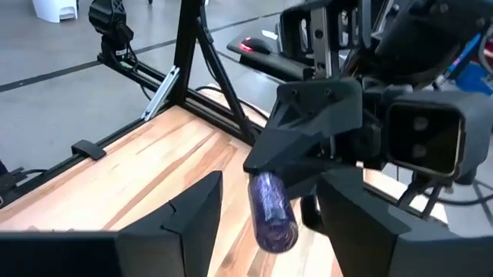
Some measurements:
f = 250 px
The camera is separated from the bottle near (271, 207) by 10cm.
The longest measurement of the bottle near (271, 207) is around 4cm.
